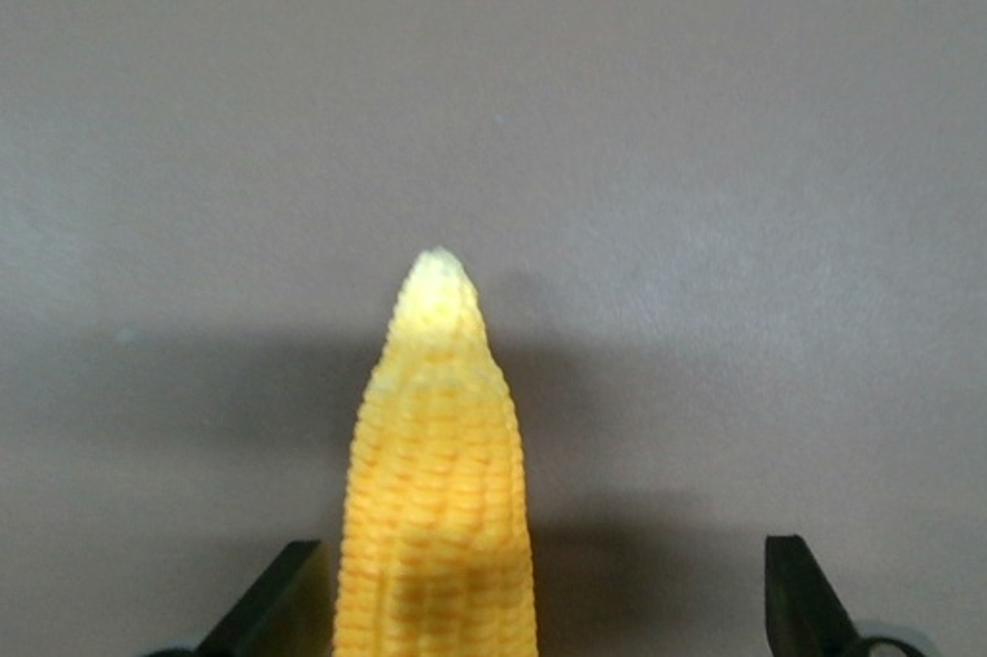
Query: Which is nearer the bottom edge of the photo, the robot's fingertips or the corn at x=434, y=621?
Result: the corn at x=434, y=621
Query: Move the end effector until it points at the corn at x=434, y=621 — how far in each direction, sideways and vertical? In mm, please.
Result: left by 23 mm and down by 8 mm
